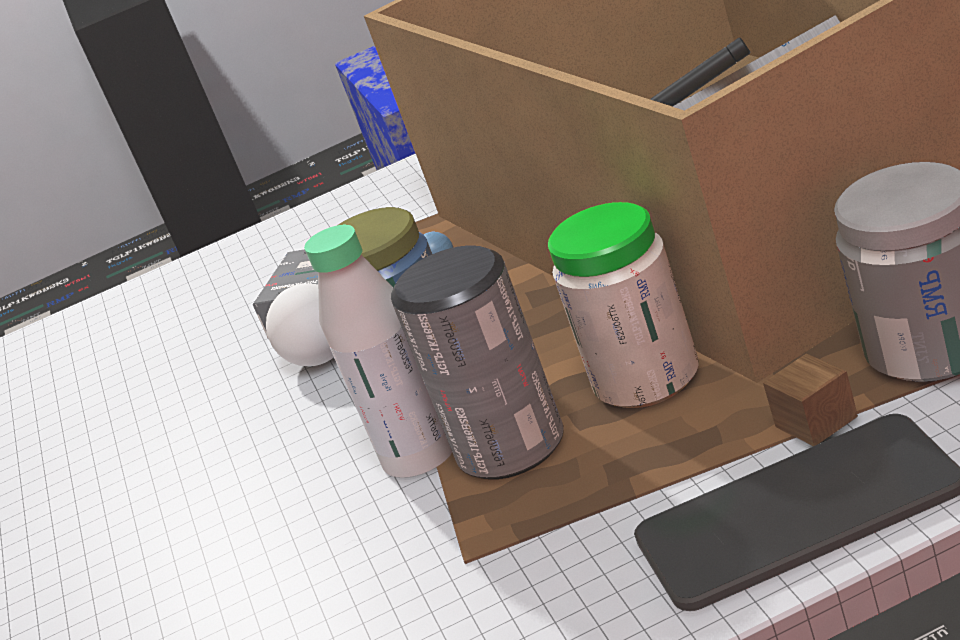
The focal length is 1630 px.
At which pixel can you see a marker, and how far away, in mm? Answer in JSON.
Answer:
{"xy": [703, 73], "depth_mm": 1084}

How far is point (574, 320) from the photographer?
930 mm

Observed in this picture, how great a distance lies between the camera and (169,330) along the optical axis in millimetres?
1250

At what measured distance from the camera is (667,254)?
94.8 centimetres

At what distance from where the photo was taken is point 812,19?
1.229 m

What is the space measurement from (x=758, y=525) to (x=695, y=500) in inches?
1.73

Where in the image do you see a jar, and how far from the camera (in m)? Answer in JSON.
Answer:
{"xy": [904, 268], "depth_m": 0.840}

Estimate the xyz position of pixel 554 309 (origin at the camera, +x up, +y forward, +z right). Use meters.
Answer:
(0.007, 1.081, 0.049)

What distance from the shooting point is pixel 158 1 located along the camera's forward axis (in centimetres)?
317.4

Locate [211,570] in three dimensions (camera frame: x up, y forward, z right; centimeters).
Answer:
(-14.6, 95.2, -15.7)

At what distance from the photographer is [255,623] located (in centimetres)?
89.4

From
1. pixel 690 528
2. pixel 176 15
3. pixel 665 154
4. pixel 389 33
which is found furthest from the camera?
pixel 176 15

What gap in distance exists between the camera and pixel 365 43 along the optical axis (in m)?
3.880

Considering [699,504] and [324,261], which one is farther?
[324,261]

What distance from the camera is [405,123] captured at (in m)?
1.223

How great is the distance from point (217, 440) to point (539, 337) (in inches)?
8.84

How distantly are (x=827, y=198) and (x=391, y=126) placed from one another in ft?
6.633

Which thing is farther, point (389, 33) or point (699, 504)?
point (389, 33)

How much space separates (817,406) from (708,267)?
10.6 centimetres
